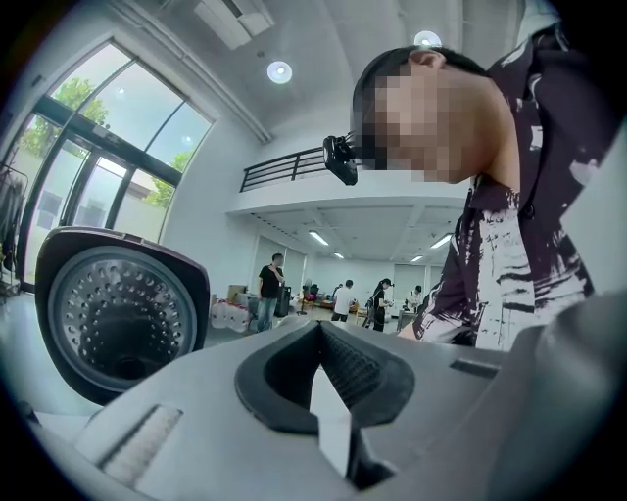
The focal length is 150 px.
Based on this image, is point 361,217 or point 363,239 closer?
point 361,217

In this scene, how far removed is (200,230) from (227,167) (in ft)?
5.28

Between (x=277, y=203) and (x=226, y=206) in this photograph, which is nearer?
(x=277, y=203)

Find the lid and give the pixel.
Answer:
(119,314)

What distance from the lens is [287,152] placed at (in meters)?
3.10

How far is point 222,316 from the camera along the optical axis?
2.30 meters

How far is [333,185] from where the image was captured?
84.34 inches

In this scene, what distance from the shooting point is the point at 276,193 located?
8.362ft

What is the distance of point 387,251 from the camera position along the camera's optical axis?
16.322 feet

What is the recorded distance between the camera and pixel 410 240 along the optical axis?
3.66m

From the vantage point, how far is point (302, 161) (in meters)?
2.76

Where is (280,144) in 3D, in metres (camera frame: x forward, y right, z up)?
(3.293, -0.889, 2.693)

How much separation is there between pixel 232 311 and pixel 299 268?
353.2 cm

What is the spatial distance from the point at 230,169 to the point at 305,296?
446.2 cm

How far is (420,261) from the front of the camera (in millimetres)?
5022

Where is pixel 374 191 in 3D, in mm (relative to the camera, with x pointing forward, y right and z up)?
(1893, 819, 799)

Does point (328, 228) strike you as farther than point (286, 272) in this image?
No

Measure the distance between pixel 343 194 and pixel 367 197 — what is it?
0.35 metres
